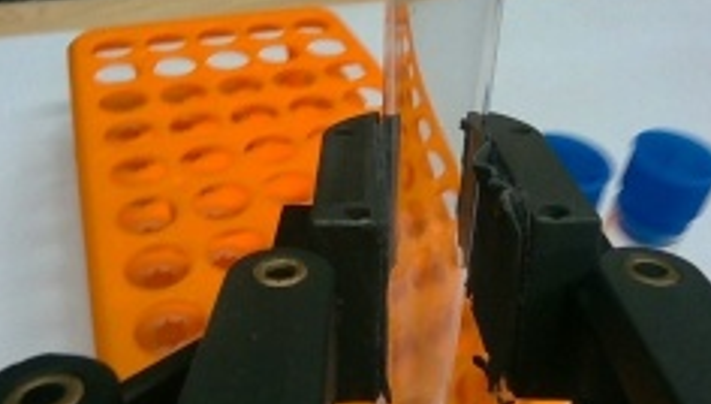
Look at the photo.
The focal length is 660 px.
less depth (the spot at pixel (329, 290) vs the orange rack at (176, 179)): The spot at pixel (329, 290).
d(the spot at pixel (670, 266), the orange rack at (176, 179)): 17.2 centimetres.
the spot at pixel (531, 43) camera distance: 41.6 centimetres.
